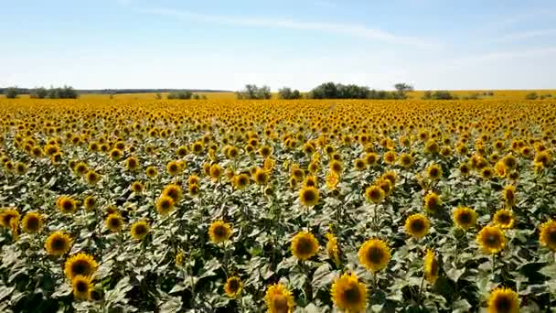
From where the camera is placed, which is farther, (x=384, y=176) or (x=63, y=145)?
(x=63, y=145)

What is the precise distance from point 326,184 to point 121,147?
4974mm

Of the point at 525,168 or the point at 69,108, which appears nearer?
the point at 525,168

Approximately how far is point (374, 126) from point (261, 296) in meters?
11.1

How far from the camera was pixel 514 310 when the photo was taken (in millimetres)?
2826

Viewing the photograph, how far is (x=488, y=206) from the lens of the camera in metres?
5.70

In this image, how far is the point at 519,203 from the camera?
568 cm

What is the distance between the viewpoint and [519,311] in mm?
2996

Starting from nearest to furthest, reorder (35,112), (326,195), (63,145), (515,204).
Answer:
(515,204), (326,195), (63,145), (35,112)

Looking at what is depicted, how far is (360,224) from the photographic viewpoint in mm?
4957

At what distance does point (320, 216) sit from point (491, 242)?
202 centimetres

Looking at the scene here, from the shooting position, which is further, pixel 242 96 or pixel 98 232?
pixel 242 96

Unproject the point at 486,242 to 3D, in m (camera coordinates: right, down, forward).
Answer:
(1.72, 0.71, 3.71)

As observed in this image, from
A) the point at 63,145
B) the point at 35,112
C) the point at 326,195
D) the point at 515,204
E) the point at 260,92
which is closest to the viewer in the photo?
the point at 515,204

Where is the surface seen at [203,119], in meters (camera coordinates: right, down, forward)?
(-2.87, -1.43, 17.36)

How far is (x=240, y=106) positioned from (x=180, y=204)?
23792 millimetres

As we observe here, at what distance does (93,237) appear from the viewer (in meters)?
5.86

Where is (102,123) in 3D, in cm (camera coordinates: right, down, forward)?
(-630, -120, 1623)

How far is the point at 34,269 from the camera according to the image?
16.0 ft

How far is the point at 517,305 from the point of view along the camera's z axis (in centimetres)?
282

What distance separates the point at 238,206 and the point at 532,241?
360cm

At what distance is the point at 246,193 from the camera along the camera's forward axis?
6.82 meters

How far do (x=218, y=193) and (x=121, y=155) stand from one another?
282 centimetres
